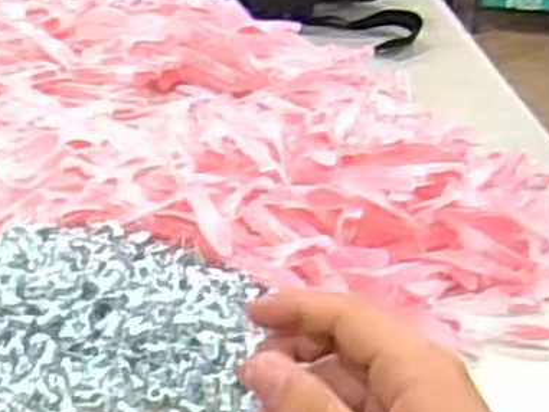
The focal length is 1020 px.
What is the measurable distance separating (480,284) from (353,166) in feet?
0.355

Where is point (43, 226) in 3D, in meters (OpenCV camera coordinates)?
(-0.138, 0.012, 0.602)

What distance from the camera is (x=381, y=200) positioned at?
629 millimetres

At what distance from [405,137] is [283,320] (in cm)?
30.7

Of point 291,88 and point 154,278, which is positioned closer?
point 154,278

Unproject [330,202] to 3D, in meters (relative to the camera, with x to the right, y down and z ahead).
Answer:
(0.034, -0.002, 0.619)

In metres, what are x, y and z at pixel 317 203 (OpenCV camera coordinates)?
(0.026, -0.001, 0.621)

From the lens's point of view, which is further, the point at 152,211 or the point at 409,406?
the point at 152,211

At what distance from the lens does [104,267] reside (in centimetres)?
56.6

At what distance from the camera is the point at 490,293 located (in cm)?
63.7

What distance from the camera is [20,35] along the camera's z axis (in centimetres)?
89.7

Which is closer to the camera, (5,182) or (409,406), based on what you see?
(409,406)

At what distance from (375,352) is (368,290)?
0.226m

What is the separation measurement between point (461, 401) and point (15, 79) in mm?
598

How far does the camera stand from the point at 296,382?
1.178 feet

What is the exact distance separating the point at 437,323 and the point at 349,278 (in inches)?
2.25

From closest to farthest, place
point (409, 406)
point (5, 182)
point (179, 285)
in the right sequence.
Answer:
point (409, 406) → point (179, 285) → point (5, 182)

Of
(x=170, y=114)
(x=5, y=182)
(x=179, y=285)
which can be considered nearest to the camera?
(x=179, y=285)

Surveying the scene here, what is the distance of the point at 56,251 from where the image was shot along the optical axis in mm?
571

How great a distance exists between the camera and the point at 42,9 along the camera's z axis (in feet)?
3.084

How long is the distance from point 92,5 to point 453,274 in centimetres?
47.8

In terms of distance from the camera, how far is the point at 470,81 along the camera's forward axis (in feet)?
3.405

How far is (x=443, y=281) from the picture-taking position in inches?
25.22
